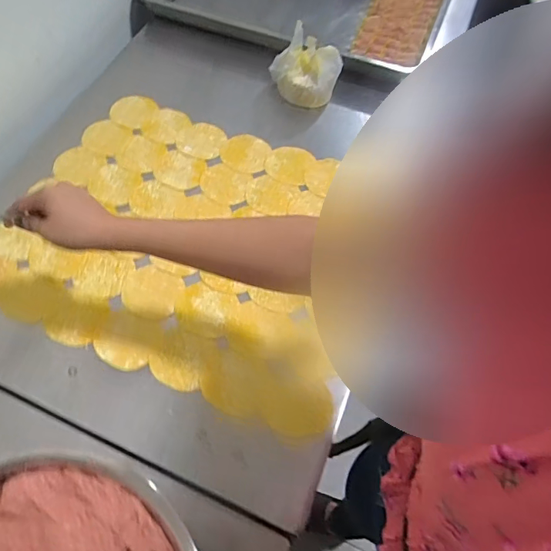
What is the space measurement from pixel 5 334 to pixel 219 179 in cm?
38.0

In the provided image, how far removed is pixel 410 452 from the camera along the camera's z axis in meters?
0.446

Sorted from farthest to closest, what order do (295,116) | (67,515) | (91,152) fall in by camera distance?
(295,116), (91,152), (67,515)

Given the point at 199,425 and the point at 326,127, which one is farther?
the point at 326,127

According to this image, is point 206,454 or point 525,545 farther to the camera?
point 206,454

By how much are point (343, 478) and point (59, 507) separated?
1.014m

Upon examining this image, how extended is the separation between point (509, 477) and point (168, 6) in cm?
94.6

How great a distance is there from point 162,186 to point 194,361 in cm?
29.1

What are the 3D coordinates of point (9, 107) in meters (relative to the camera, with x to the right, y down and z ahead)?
(-0.555, -0.351, 0.909)

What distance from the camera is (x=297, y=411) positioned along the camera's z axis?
0.562 m

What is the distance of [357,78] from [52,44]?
1.965 feet

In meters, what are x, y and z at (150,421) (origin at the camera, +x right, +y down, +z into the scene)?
(-0.146, 0.169, 0.531)

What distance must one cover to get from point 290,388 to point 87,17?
82.3 cm

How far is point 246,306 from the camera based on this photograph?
0.623 metres

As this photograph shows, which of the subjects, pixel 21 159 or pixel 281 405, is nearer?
pixel 281 405

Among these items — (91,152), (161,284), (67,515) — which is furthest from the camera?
(91,152)

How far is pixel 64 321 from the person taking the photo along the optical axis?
0.578m

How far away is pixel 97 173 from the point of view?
0.709 meters

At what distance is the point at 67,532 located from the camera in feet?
1.210

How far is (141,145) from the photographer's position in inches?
29.59

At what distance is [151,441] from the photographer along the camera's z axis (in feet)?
1.701

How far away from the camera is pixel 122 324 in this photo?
58.3 cm

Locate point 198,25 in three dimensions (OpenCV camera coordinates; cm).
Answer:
(-15.4, -49.4, 89.7)
